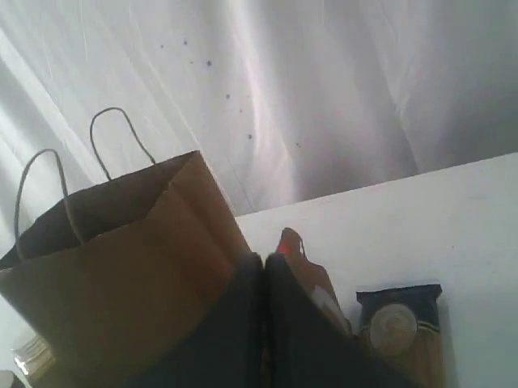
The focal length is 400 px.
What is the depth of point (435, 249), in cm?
55.5
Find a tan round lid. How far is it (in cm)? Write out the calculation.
Position in the image: (392, 327)
Opposite edges: (369, 329), (416, 329)
Span in the image = 416 - 369 = 47 px
Physical span ≈ 4.9 cm
Depth = focal length × physical span / span in the image = 400 × 4.9 / 47 = 41.7 cm
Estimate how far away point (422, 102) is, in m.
0.752
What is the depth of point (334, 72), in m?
0.768
